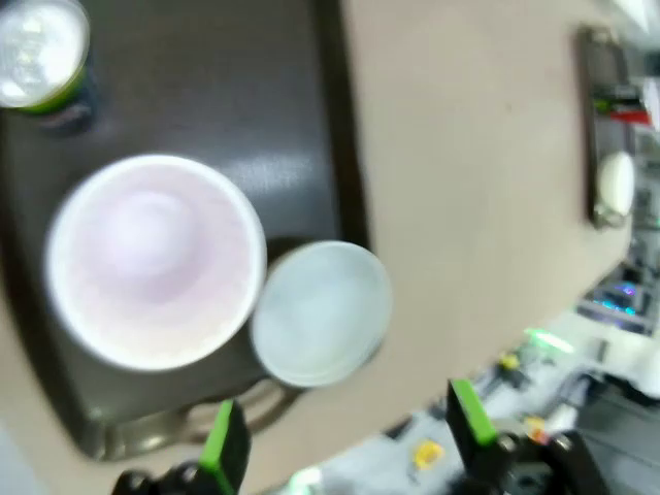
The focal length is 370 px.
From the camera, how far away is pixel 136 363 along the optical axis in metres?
0.15

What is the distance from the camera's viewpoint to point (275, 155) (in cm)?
28.1

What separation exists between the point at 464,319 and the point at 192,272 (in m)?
0.33

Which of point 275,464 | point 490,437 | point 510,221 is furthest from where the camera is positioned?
point 510,221

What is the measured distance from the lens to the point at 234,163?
0.27 metres

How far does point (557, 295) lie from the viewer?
22.39 inches

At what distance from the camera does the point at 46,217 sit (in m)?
0.20

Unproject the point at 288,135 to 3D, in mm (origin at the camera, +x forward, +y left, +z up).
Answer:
(282, 33, 92)

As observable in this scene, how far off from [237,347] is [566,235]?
1.796ft

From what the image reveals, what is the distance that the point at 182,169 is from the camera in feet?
0.50

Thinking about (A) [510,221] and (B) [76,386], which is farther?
(A) [510,221]

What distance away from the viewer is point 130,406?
25.7cm

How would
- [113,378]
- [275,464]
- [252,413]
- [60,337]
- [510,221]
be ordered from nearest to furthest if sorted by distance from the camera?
[60,337]
[113,378]
[252,413]
[275,464]
[510,221]

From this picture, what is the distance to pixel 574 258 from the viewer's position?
580mm

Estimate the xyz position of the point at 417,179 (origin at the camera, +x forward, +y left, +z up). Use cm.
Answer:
(35.6, -8.6, 7.2)

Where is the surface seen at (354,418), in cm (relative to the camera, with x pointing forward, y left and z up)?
(38.0, -2.7, -17.9)

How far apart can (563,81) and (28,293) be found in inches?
27.84

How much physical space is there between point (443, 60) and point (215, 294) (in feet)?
1.06

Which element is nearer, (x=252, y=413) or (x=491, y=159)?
(x=252, y=413)

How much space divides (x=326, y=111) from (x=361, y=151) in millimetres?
44

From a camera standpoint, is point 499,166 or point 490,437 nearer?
point 490,437

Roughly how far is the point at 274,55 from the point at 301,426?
1.110 ft

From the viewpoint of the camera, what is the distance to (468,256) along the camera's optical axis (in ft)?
1.37
